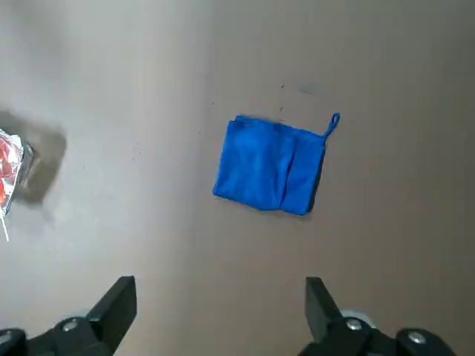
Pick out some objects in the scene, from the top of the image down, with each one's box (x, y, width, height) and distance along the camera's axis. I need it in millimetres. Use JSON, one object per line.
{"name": "blue cloth", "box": [213, 113, 127, 102], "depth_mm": 491}
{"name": "clear plastic package", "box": [0, 129, 33, 87], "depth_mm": 510}

